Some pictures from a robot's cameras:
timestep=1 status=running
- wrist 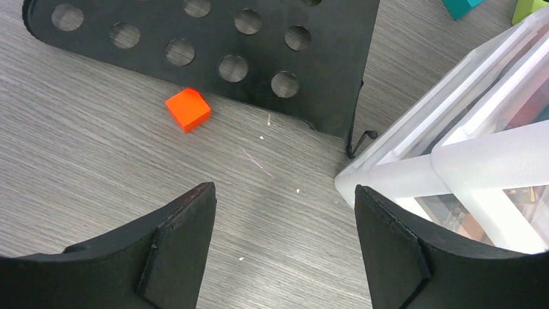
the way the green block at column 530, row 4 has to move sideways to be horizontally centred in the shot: left.
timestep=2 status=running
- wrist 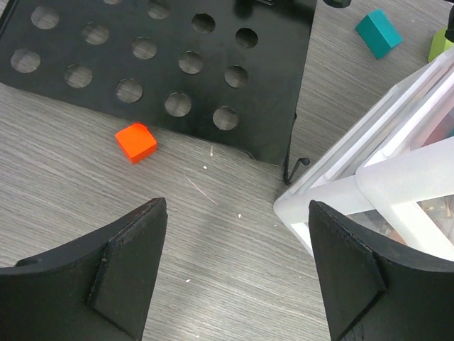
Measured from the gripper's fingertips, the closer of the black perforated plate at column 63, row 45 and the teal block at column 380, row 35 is the black perforated plate.
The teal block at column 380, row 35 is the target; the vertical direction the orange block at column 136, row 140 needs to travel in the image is up.
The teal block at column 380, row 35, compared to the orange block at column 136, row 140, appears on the right side in the image.
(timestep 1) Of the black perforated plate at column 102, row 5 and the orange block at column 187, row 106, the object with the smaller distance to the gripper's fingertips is the orange block.
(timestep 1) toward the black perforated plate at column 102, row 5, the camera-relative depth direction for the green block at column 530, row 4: closer
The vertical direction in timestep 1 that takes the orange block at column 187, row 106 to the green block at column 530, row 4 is up.
